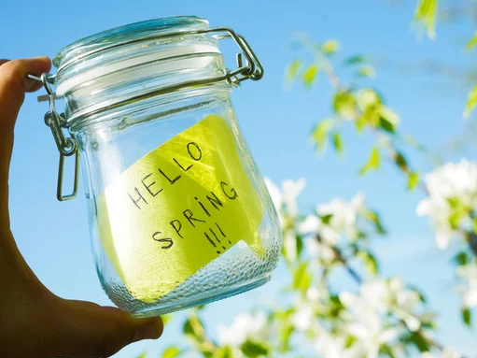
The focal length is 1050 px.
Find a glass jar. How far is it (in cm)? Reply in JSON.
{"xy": [164, 163], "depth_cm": 48.8}
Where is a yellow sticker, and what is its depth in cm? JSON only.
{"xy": [179, 210], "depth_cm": 48.2}
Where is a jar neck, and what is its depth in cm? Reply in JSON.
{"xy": [151, 107], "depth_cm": 49.5}
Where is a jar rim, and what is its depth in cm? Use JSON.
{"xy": [125, 36], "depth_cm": 48.3}
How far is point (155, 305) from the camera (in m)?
0.487
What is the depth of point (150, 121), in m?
0.497
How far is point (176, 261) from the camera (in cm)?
48.0
